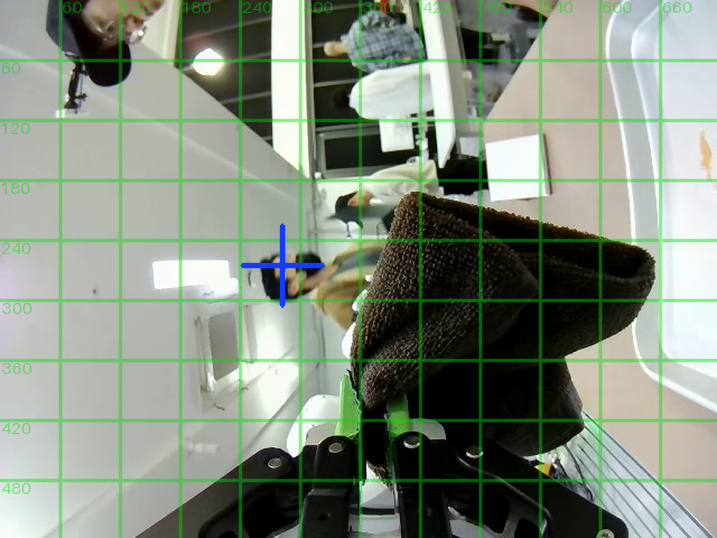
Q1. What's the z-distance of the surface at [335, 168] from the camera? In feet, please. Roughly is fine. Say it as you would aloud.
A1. eighteen feet

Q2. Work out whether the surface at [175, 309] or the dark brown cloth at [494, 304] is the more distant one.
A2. the surface at [175, 309]

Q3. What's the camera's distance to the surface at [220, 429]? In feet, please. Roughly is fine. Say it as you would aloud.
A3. nine feet

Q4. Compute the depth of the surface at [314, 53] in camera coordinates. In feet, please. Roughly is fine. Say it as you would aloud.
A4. seventeen feet

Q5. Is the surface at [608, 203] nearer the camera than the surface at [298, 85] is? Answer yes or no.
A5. yes

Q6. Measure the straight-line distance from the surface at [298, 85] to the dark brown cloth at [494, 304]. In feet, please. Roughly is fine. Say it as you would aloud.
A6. eighteen feet

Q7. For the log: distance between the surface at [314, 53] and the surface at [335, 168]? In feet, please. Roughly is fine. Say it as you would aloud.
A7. six feet

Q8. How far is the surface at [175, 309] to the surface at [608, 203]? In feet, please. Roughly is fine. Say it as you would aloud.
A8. eight feet

